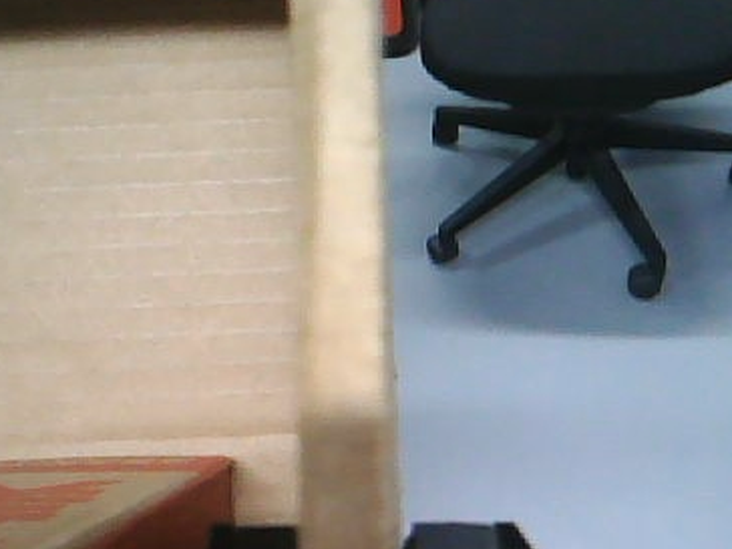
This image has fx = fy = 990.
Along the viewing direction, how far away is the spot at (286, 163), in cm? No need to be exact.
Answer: Approximately 27cm
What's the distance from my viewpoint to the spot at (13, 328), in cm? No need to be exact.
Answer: Approximately 27cm
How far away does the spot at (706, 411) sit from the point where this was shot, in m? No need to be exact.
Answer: Approximately 1.21m
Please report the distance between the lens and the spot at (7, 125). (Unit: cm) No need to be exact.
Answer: Approximately 28cm
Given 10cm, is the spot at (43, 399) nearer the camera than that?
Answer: No
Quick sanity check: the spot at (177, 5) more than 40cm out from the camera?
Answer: No
